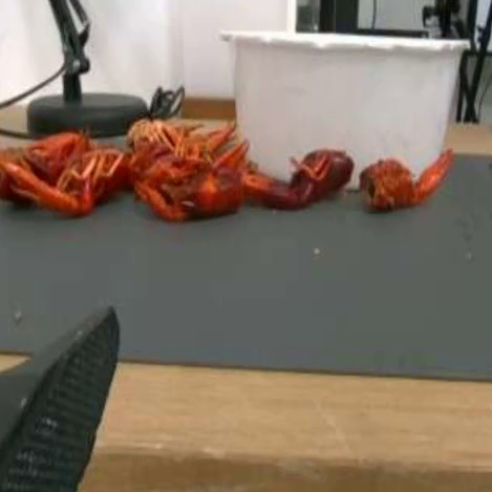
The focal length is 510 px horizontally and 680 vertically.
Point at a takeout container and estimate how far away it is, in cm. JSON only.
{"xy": [370, 97], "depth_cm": 37.7}
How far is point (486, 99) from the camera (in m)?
2.483
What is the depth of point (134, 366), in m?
0.201
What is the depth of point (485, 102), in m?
2.486
